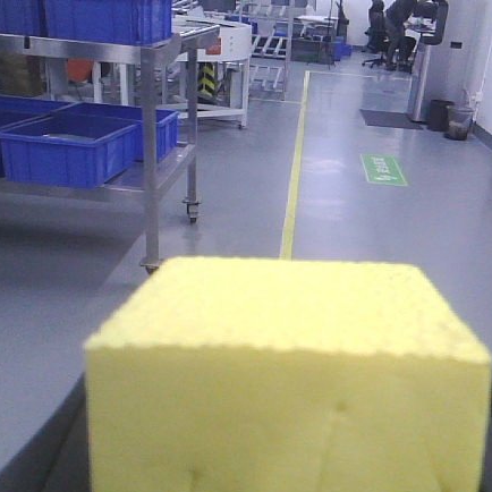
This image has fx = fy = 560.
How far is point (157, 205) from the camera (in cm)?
206.4
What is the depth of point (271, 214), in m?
2.98
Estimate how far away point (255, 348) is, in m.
0.07
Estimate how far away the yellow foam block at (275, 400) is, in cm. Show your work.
True size: about 5.3 cm
Edge pixels: (87, 400), (490, 400)
Size in the image = 490 - 87 = 403 px
Distance from the camera = focal length * true size / size in the image = 560 * 5.3 / 403 = 7.4 cm
